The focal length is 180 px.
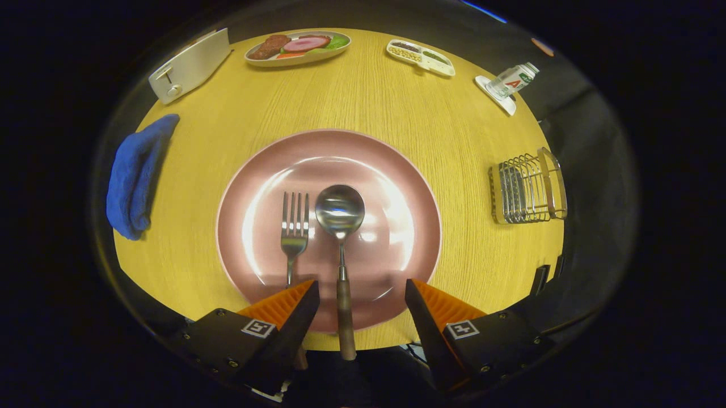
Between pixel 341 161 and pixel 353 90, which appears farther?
pixel 353 90

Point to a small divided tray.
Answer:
(420, 58)

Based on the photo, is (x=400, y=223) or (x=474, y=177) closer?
(x=400, y=223)

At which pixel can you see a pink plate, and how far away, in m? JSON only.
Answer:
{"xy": [397, 187], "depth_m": 0.175}

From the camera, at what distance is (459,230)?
0.657 feet

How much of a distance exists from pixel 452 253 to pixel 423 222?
69 millimetres

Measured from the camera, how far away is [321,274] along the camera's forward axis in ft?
0.50

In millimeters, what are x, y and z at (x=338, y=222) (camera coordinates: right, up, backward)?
(-23, -15, -143)

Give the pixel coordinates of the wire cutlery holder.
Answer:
(527, 190)

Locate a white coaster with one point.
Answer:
(508, 106)

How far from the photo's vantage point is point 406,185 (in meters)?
0.17

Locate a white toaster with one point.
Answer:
(190, 64)

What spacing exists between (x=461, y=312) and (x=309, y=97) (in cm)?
29.2

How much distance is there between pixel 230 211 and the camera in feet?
0.42

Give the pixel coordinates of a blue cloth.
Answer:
(136, 175)

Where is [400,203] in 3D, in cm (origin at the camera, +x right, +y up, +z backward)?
(3.1, 0.4, -17.5)

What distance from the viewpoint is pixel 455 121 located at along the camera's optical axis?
0.23 meters

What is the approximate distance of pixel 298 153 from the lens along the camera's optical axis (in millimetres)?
156

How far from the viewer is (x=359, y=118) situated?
0.639 ft

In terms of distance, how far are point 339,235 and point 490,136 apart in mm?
314

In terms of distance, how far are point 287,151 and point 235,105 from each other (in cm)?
15.8

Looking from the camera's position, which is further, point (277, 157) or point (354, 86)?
point (354, 86)

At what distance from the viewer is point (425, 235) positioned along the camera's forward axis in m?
0.17
